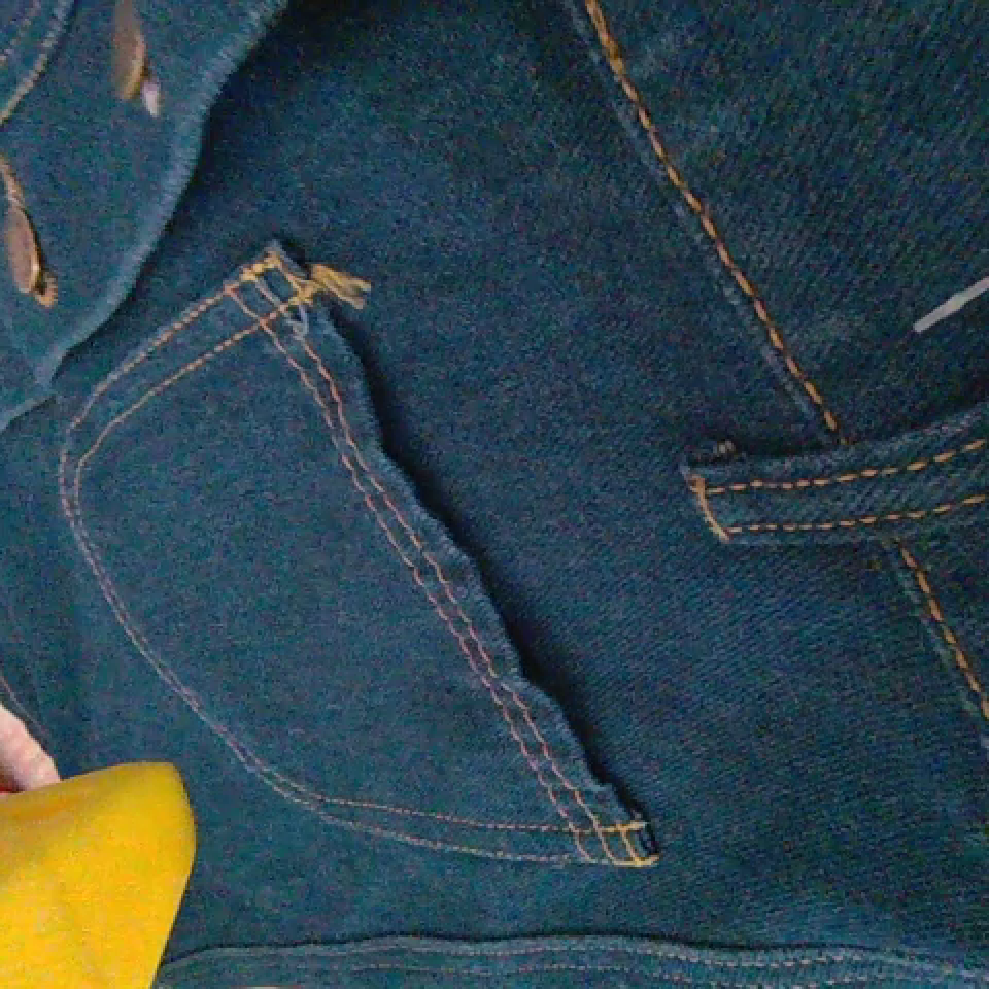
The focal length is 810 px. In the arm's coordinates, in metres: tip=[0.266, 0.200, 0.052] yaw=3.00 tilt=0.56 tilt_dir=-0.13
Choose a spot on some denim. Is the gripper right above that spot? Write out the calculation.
Denim: at (408, 557)
Going straight down, the gripper lands at: (726, 627)
Gap right in the image ≈ -0.060 m
Gap up in the image ≈ -0.004 m
Image right, in the arm's axes = (cos(yaw), sin(yaw)) = (cos(3.00), sin(3.00)) = (-0.990, 0.141)
Image up, in the arm's axes = (-sin(yaw), cos(yaw)) = (-0.141, -0.990)
Move = gap right · image right + gap up · image up = -0.060 · (-0.990, 0.141) + (-0.004) · (-0.141, -0.990) = (0.060, -0.004) m
Goal = tip + move = (0.266, 0.200) + (0.060, -0.004) = (0.326, 0.196) m
Distance to move = √(0.060² + (-0.004)²) = 0.060 m
Lined up (within 0.02 m)? 0.060 ≥ 0.02, so no
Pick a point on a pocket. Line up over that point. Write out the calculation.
Pocket: at (270, 565)
Going straight down, the gripper lands at: (726, 627)
Gap right in the image ≈ -0.102 m
Gap up in the image ≈ -0.018 m (measured parallel to the ground, though from here the point appears above the landing spot)
Image right, in the arm's axes = (cos(yaw), sin(yaw)) = (cos(3.00), sin(3.00)) = (-0.990, 0.141)
Image up, in the arm's axes = (-sin(yaw), cos(yaw)) = (-0.141, -0.990)
Move = gap right · image right + gap up · image up = -0.102 · (-0.990, 0.141) + (-0.018) · (-0.141, -0.990) = (0.104, 0.003) m
Goal = tip + move = (0.266, 0.200) + (0.104, 0.003) = (0.370, 0.203) m
Distance to move = √(0.104² + 0.003²) = 0.104 m
Lined up to begin with (within 0.02 m)? 0.104 ≥ 0.02, so no
